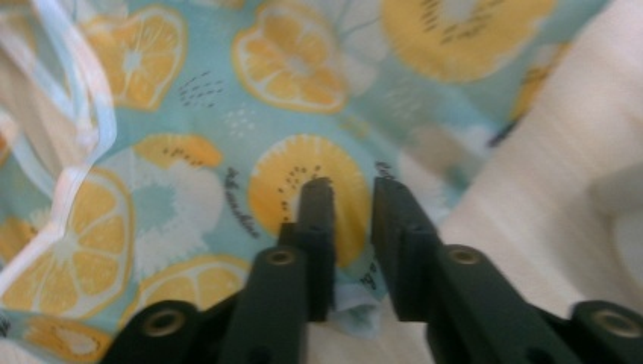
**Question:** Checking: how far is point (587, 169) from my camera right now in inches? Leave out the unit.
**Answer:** 4.9

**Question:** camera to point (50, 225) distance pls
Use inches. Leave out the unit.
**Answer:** 4.9

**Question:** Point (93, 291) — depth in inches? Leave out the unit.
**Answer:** 4.5

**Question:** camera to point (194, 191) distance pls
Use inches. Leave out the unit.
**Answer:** 4.7

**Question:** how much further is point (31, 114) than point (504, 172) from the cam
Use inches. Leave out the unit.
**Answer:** 0.9

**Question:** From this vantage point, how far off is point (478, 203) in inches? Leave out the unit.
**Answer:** 4.9

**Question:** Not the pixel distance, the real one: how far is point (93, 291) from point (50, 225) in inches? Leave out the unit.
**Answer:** 1.4

